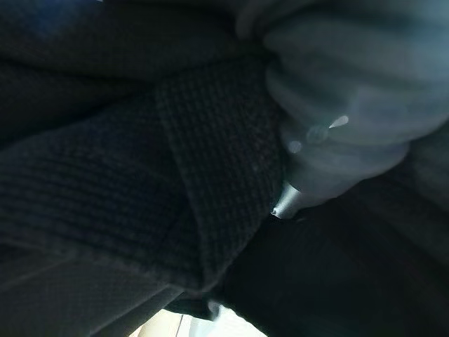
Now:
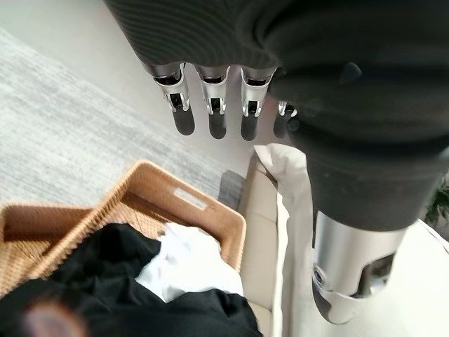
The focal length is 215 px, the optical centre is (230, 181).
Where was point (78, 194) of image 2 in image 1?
out of view
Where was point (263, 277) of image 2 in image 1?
out of view
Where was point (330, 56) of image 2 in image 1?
on the gripper
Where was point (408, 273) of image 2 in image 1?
out of view
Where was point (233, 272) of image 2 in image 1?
out of view
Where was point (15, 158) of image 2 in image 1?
out of view
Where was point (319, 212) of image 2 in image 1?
on the gripper
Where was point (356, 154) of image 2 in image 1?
on the gripper
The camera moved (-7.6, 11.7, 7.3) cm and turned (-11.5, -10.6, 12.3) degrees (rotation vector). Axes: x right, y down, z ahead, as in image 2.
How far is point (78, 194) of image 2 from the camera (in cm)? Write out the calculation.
Same point in image 1: out of view, so can't triangulate
Depth ~ 55.5 cm
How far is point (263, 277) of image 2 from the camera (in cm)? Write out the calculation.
Same point in image 1: out of view, so can't triangulate
Depth ~ 43.1 cm
